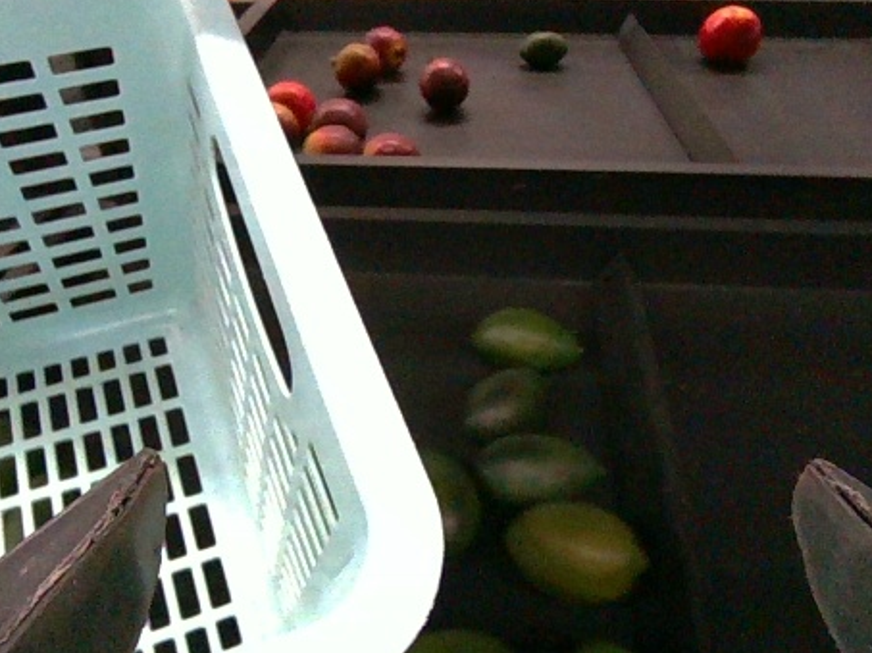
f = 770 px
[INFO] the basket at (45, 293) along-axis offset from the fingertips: 0.269 meters
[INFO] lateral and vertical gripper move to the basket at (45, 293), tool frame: left 0.200 meters; down 0.119 meters
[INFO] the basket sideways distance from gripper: left 0.200 meters
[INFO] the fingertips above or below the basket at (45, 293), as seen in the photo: below
